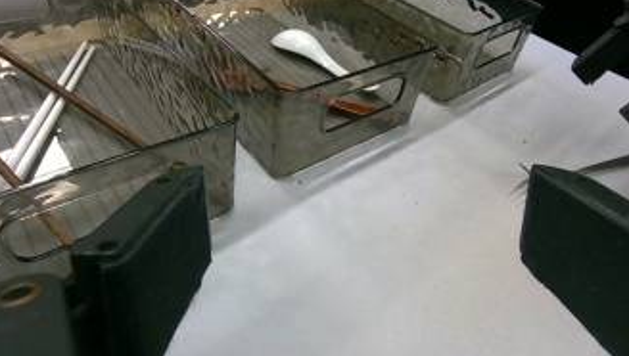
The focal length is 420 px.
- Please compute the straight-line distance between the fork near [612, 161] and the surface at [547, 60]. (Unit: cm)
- I'd say 20.0cm.
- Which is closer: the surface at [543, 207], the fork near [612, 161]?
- The surface at [543, 207] is nearer.
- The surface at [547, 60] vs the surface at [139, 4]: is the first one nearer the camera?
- No
